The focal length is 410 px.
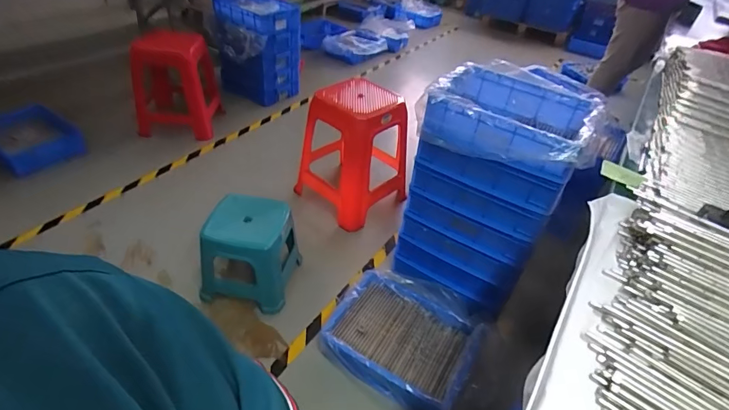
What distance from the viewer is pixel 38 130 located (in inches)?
77.42

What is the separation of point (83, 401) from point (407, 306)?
1.206 meters

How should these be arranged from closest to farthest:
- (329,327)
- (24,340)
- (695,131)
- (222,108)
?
(24,340) < (695,131) < (329,327) < (222,108)

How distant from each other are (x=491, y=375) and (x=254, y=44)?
2.048m

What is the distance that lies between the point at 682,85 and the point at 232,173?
1847mm

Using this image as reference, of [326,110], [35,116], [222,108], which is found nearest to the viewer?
[326,110]

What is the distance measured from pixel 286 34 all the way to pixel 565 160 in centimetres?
192.5

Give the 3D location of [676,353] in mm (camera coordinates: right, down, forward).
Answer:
(367, 174, 481)

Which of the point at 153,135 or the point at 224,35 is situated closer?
the point at 153,135

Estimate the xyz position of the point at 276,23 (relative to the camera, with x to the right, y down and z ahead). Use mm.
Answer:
(-505, -1042, 2345)

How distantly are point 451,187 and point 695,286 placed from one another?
2.305 feet

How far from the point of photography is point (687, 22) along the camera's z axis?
6.316ft

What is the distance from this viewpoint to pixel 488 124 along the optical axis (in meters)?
1.029

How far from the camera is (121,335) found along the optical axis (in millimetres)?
196

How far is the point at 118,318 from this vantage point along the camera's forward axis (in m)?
0.197

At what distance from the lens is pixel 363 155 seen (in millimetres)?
1630

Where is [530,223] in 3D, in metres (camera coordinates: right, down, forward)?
(0.444, 0.050, 1.096)

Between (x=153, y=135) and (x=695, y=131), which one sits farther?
(x=153, y=135)

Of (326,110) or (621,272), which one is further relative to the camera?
(326,110)

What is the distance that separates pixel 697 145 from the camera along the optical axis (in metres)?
0.886

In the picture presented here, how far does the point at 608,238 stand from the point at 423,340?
0.722m

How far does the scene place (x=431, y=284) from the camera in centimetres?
136.1

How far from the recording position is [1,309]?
0.540ft
